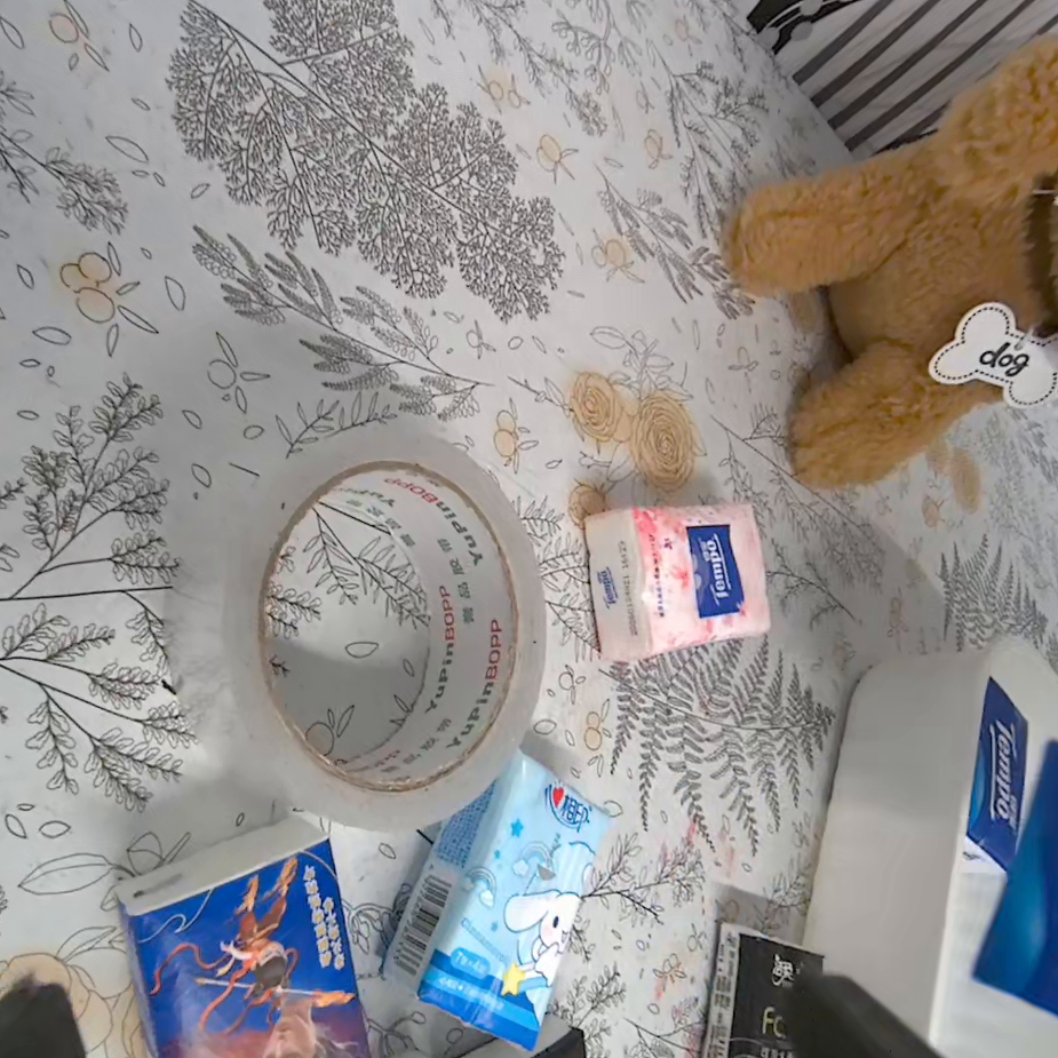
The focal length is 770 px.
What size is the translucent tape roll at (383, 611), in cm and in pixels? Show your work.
Real size ≈ 9.5 cm
Edges: (363, 826), (400, 429)
Size in the image = √((400 − 363)² + (826 − 429)²) = 399 px
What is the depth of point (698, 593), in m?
0.290
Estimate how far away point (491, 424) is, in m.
0.282
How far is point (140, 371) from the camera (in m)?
0.214
